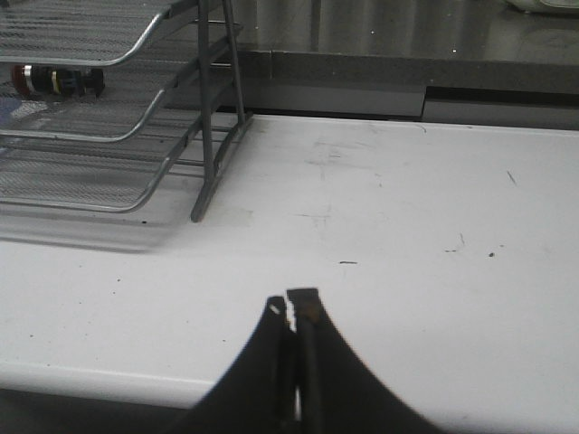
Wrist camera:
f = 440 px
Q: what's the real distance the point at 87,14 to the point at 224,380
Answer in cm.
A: About 52.3 centimetres, straight-line.
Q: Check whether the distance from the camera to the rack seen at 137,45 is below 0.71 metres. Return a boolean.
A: True
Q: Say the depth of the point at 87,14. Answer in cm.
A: About 49.2 centimetres from the camera.
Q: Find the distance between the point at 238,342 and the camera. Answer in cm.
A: The point at 238,342 sits about 31.3 centimetres away.
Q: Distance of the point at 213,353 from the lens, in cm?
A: 30.4 centimetres, roughly.
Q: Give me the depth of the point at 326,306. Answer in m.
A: I'd estimate 0.343 metres.
